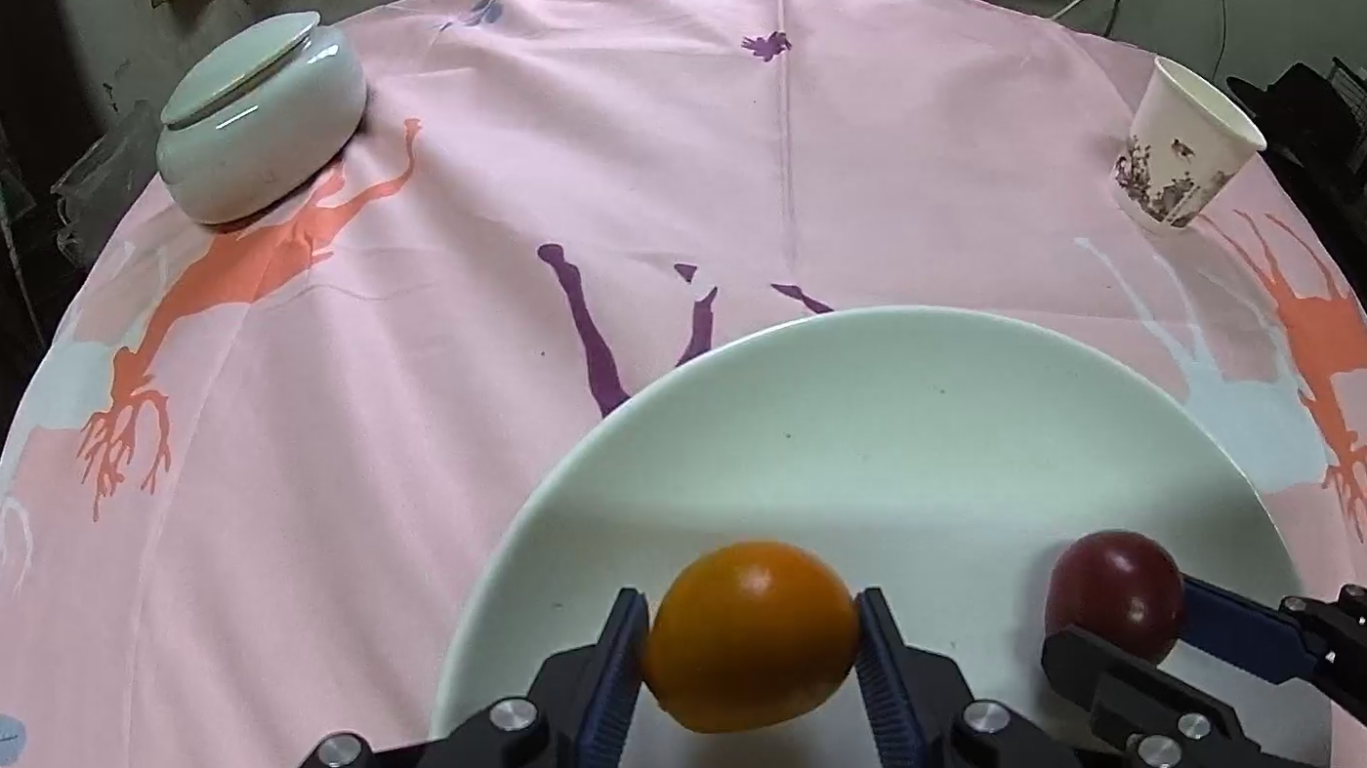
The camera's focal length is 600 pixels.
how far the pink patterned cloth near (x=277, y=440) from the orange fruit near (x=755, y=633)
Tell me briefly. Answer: Roughly 18.5 cm.
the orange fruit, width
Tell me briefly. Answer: The orange fruit: about 4.0 cm.
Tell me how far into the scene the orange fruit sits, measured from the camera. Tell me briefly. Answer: Somewhere near 10.2 cm.
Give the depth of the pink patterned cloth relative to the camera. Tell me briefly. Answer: 16.7 cm from the camera.
